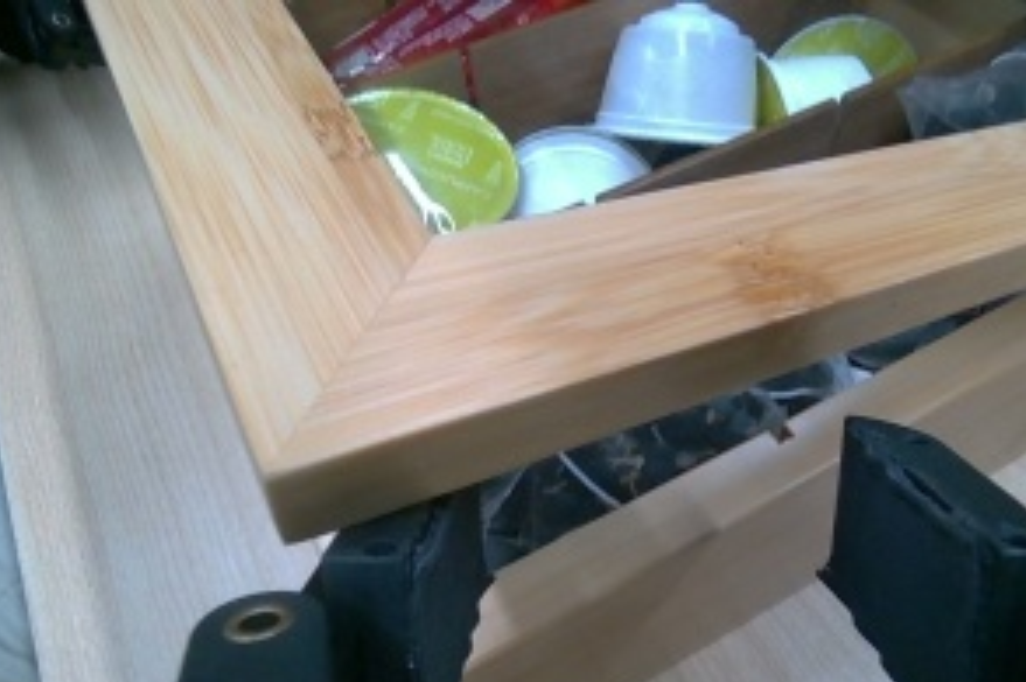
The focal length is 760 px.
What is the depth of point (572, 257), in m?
0.089
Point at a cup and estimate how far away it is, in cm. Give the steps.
Location: (681, 78)
Endpoints: (609, 65), (756, 80)
Span in pixels = √((756 - 609)² + (80 - 65)²) = 148 px
True span ≈ 4.0 cm
Distance from the camera = focal length · true span / span in pixels = 760 · 4.0 / 148 = 20.5 cm
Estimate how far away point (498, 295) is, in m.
0.084
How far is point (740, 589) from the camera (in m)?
0.163
